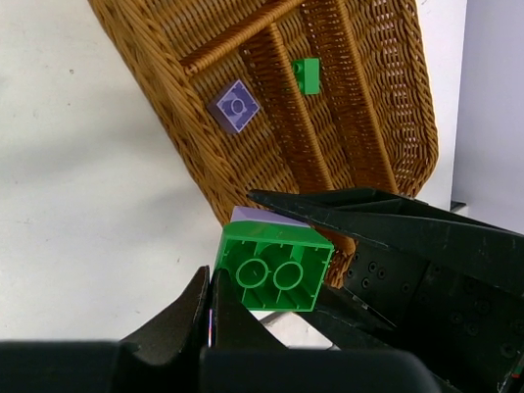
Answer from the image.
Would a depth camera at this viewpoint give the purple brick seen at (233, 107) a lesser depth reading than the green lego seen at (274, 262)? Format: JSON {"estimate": "no"}
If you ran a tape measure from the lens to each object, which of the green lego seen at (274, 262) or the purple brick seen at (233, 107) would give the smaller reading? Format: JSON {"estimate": "the green lego"}
